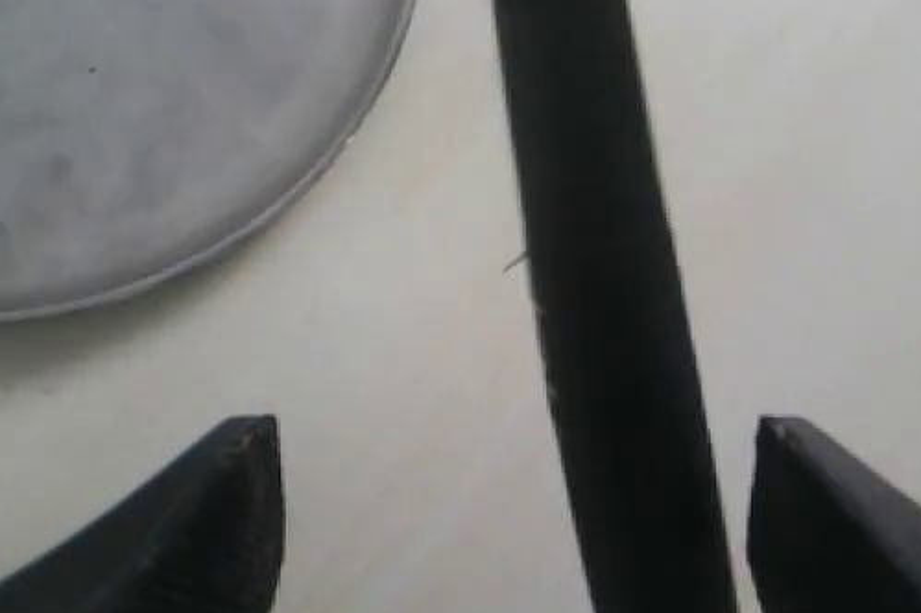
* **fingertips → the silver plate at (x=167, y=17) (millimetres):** 235
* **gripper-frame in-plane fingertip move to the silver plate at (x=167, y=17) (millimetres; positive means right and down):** [-114, -35]
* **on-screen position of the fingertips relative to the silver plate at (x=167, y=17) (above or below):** below
